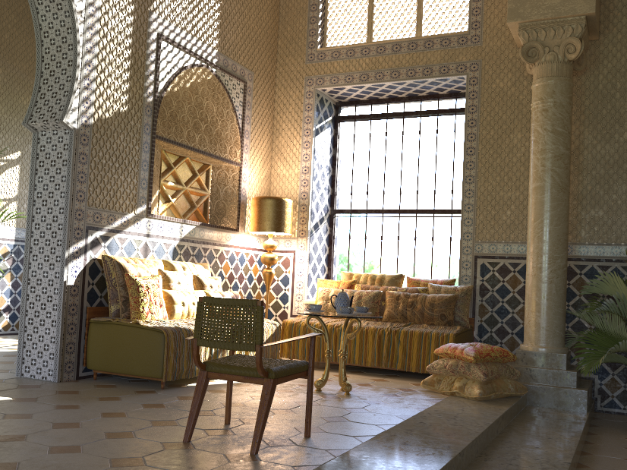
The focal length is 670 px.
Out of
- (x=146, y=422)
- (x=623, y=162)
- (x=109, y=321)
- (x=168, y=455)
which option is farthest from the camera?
(x=623, y=162)

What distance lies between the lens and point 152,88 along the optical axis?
9651 millimetres

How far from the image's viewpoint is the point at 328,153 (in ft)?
43.1

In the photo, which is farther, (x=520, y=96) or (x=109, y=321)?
(x=520, y=96)

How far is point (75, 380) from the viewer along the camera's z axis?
8364mm

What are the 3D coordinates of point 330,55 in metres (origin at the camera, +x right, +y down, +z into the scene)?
(0.32, -3.32, 12.50)

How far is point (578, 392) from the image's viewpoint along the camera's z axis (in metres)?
9.02

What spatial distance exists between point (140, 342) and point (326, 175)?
603cm

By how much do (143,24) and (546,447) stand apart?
294 inches

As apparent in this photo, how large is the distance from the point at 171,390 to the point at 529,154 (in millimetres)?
6683

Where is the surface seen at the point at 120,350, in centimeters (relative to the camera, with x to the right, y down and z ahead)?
(-236, 141, 817)

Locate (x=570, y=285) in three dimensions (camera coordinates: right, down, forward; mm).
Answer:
(3970, 787, 10380)

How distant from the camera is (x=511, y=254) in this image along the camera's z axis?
35.4ft

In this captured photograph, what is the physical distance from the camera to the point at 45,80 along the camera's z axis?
8544 mm

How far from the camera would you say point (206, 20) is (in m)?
10.9

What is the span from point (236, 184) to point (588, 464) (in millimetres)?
7199

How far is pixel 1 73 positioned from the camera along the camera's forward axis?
13.3 m

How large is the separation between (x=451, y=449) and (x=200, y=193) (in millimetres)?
6766

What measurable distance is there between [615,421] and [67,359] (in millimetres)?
7417

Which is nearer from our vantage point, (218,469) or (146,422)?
(218,469)

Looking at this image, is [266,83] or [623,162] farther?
[266,83]

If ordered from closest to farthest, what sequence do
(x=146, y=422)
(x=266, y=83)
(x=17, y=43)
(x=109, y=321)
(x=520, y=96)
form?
(x=146, y=422) → (x=109, y=321) → (x=520, y=96) → (x=266, y=83) → (x=17, y=43)

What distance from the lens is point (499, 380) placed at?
869cm
